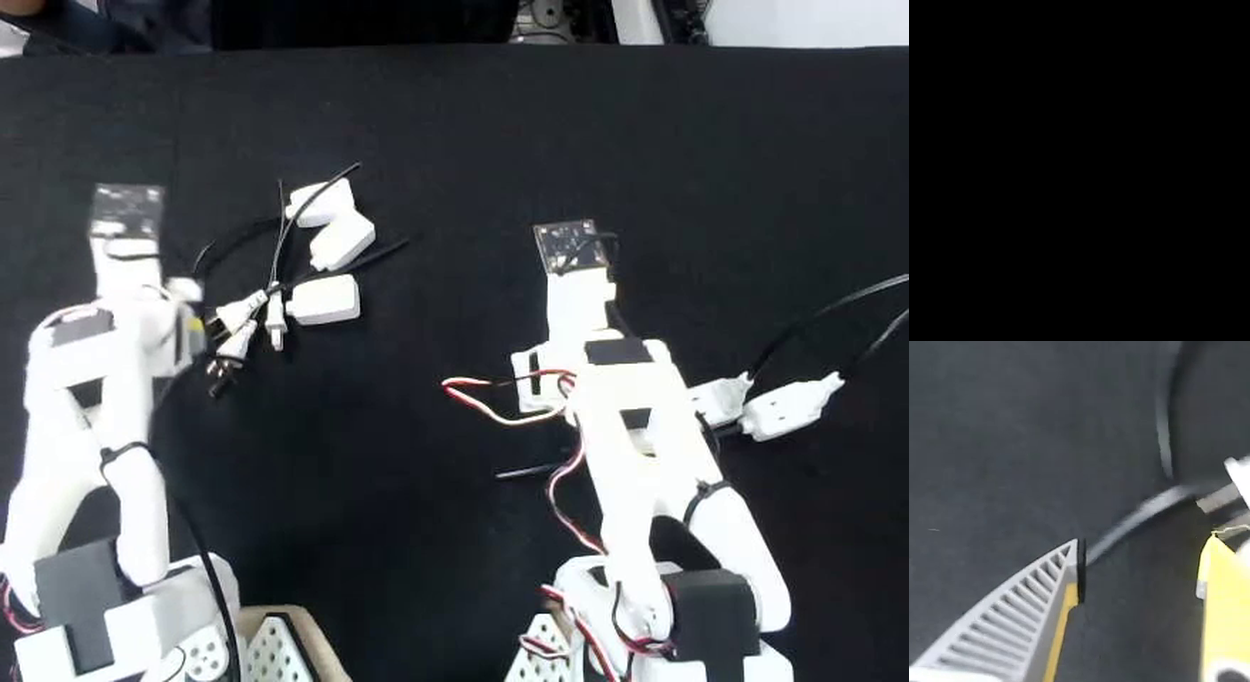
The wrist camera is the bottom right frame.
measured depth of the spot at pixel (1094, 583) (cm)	16.0
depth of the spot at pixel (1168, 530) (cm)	15.4
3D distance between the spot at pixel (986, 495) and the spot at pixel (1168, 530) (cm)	7.4
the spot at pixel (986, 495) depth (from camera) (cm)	16.6
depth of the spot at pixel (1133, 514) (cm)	15.6
